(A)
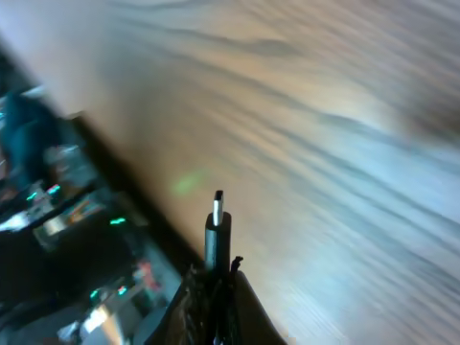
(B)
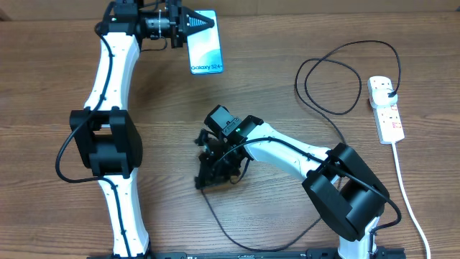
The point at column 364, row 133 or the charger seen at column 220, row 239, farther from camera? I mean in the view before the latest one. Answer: The point at column 364, row 133 is the more distant one.
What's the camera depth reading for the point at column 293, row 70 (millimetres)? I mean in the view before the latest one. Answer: 121 millimetres.
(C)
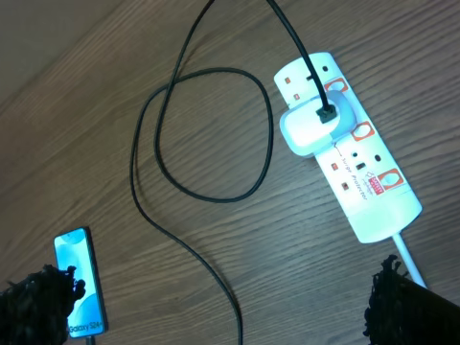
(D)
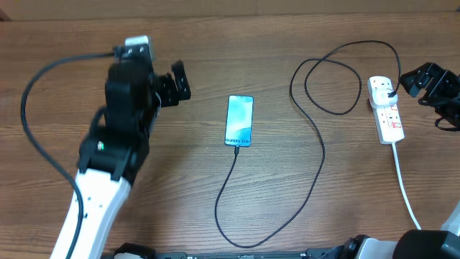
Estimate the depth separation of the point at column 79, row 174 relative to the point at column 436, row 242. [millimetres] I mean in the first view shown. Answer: Around 211 millimetres, I think.
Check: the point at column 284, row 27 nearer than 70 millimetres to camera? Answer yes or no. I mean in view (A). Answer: No.
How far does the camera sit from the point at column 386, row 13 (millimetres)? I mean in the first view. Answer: The point at column 386, row 13 sits about 90 millimetres away.
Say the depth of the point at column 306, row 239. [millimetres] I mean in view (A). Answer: It's about 160 millimetres away.
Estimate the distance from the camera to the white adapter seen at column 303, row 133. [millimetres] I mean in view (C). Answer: Maybe 303 millimetres.
